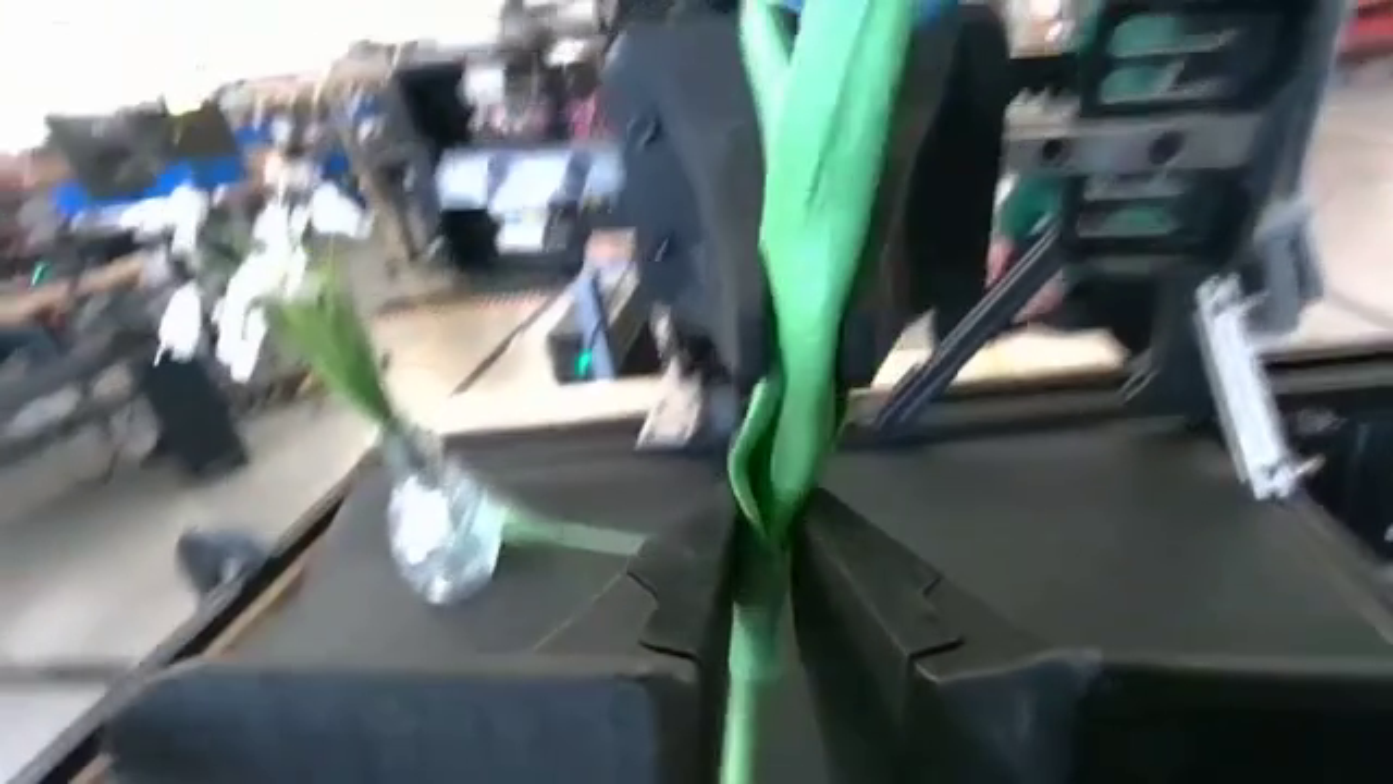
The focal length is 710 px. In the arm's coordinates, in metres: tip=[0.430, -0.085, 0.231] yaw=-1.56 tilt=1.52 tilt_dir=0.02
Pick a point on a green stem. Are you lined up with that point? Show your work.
Green stem: at (760, 512)
Going straight down, the gripper lands at: (766, 522)
Gap right in the image: about -0.001 m
Gap up in the image: about -0.013 m
Image right, in the arm's axes = (cos(yaw), sin(yaw)) = (cos(-1.56), sin(-1.56)) = (0.011, -1.000)
Image up, in the arm's axes = (-sin(yaw), cos(yaw)) = (1.000, 0.011)
Move = gap right * image right + gap up * image up = -0.001 * (0.011, -1.000) + (-0.013) * (1.000, 0.011) = (-0.013, 0.001) m
Target = tip + move = (0.430, -0.085) + (-0.013, 0.001) = (0.417, -0.084) m
Length of the move = sqrt((-0.013)^2 + 0.001^2) = 0.013 m
Lined up (within 0.02 m)? 0.013 < 0.02, so yes
